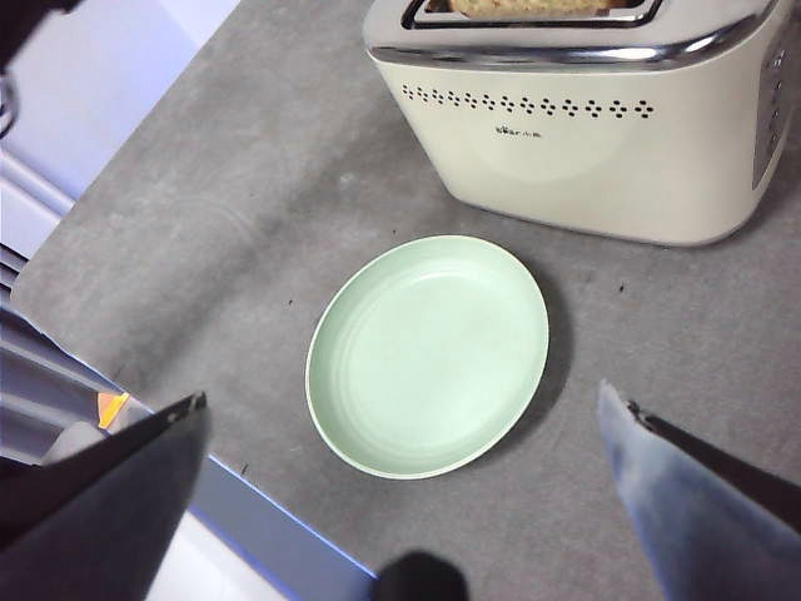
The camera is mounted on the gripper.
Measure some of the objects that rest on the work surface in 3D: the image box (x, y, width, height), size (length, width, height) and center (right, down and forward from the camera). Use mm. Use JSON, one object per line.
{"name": "light green plate", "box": [307, 237, 241, 243], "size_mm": [193, 188, 24], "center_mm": [18, 41, 439]}

